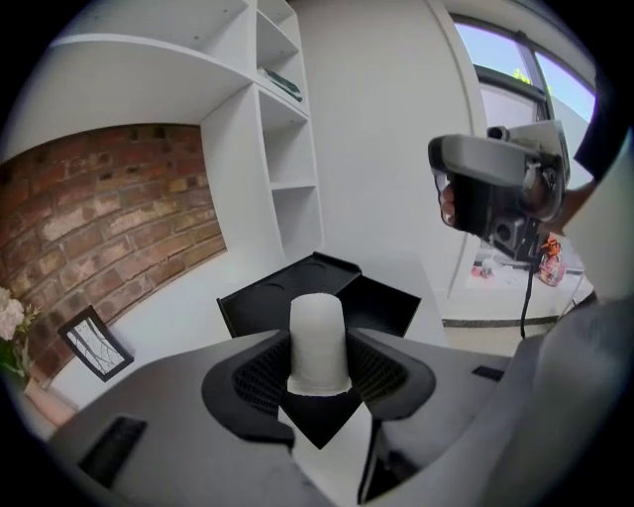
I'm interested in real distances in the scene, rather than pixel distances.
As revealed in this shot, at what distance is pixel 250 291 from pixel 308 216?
411 mm

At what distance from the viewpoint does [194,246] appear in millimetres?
423

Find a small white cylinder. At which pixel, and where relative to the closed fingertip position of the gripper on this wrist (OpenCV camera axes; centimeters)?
(319, 342), offset (-0.7, 1.0, -1.2)

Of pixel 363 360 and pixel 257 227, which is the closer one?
pixel 363 360

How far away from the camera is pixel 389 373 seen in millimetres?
60

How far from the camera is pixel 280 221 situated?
652mm

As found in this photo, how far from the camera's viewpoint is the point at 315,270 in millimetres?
314

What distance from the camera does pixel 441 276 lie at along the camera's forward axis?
0.722 m

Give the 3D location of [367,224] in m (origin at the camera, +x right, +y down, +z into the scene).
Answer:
(0.266, -0.160, 0.779)

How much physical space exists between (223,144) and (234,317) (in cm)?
41.0

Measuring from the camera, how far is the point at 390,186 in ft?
2.172

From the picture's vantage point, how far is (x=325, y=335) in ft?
0.328

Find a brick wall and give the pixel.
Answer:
[108,217]

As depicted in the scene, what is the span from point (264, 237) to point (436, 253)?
848mm

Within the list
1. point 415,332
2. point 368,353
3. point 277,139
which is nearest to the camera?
point 368,353

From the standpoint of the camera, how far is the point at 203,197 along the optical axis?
431 millimetres

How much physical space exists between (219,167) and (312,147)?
326 millimetres

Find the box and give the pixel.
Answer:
(381, 308)

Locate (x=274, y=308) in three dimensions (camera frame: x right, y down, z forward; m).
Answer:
(-0.068, 0.087, 0.224)

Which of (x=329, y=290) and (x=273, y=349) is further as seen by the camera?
(x=329, y=290)
